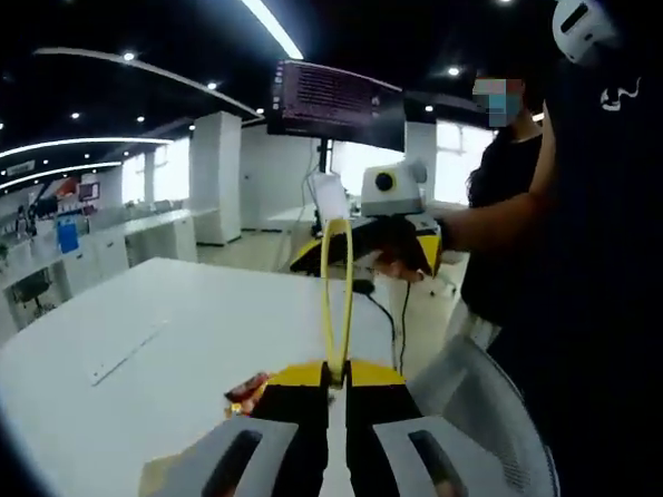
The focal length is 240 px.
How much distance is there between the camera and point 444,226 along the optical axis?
0.32 meters

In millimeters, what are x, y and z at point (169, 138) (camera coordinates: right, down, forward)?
(-3875, -2692, 4232)

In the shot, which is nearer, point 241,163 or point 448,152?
point 448,152

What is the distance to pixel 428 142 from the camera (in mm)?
4125

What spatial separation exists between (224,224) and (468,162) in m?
4.93

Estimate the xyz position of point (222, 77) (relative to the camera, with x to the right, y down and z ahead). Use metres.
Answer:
(-1.656, -2.629, 2.598)

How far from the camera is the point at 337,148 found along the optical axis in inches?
170.59

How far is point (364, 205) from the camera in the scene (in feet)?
0.96

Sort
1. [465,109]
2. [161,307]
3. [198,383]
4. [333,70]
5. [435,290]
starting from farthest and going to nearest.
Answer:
[465,109] > [435,290] > [333,70] > [161,307] > [198,383]

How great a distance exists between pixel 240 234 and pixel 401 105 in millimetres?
4217

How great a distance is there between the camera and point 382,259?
28.3cm

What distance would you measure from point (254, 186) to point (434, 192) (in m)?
3.77

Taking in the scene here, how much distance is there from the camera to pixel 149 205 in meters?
3.45

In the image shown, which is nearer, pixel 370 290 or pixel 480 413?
pixel 480 413

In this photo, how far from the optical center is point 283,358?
0.45 meters

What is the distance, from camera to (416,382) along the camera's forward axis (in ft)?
1.09

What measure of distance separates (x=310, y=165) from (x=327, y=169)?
377.0 centimetres

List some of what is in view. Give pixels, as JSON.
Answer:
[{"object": "white table", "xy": [114, 378]}]
